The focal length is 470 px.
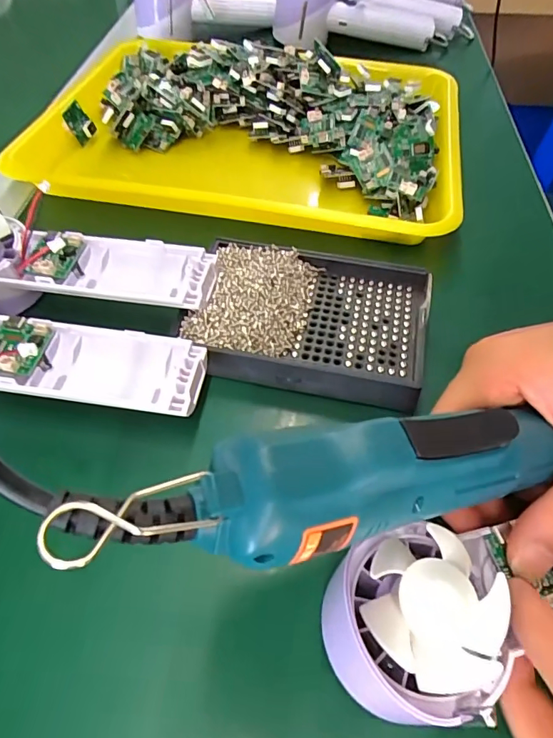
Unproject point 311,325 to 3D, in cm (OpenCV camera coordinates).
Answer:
(2.0, -2.5, 27.2)

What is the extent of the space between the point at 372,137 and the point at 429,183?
0.063 m

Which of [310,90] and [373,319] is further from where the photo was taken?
[310,90]

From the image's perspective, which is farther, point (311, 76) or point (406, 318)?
point (311, 76)

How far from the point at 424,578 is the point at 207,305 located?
173 mm

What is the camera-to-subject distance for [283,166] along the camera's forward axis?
40.1 cm

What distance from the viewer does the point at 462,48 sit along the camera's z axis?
53.9cm

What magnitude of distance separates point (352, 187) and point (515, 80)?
1.179 meters

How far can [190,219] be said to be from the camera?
0.353 meters

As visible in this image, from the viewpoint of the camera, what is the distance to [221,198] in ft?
1.041

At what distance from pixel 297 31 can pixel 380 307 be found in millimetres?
392

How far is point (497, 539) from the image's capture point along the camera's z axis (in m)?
0.186

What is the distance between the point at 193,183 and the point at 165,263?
0.178m

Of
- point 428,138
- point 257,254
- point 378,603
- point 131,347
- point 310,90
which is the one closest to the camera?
point 378,603

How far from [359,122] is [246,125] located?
105 millimetres

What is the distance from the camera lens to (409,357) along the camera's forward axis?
10.21 inches

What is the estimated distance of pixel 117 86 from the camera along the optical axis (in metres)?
0.393

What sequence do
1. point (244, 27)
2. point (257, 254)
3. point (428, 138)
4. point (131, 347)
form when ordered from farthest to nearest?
1. point (244, 27)
2. point (428, 138)
3. point (257, 254)
4. point (131, 347)

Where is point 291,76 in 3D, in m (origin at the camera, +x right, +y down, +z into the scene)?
(0.013, -0.246, 0.390)

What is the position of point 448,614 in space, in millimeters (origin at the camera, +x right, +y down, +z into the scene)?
(56, 79, 154)

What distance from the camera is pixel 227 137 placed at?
1.309 ft

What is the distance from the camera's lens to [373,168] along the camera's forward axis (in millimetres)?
343

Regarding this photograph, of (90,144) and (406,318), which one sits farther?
(90,144)
